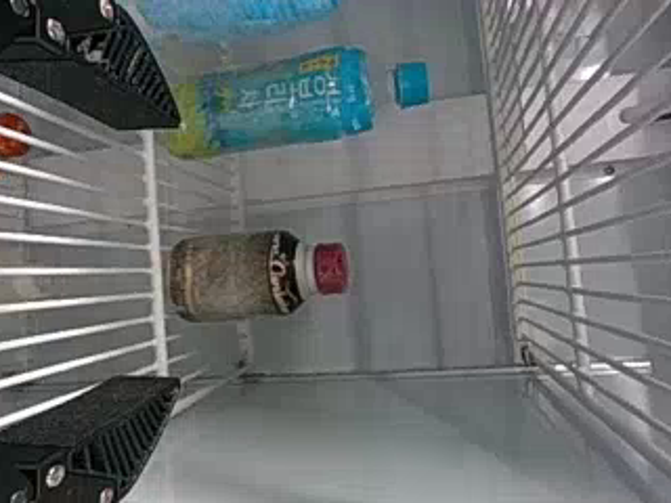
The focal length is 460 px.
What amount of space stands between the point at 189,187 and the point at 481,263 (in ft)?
1.01

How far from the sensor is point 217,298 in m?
0.33

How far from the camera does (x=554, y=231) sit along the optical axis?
44.7cm

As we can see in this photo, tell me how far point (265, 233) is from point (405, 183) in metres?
0.19

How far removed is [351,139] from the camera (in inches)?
19.16

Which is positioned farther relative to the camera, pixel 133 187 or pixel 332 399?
pixel 133 187

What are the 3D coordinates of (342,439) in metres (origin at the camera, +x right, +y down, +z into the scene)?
(0.005, 0.114, 0.277)

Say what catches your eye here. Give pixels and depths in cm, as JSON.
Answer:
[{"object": "red-capped bottle", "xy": [235, 275], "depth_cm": 32.5}]

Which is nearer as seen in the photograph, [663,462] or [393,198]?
[663,462]

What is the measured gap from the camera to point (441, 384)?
40.0 centimetres

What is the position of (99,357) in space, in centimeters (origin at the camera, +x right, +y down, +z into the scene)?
(-13.9, 6.2, 27.0)

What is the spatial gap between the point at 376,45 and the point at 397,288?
0.891 feet

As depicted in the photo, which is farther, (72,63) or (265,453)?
(265,453)

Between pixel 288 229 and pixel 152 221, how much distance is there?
19.8cm

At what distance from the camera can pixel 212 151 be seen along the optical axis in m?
0.36

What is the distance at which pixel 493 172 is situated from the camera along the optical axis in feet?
1.50

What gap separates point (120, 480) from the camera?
0.12 metres

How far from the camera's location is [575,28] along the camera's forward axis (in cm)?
23.7
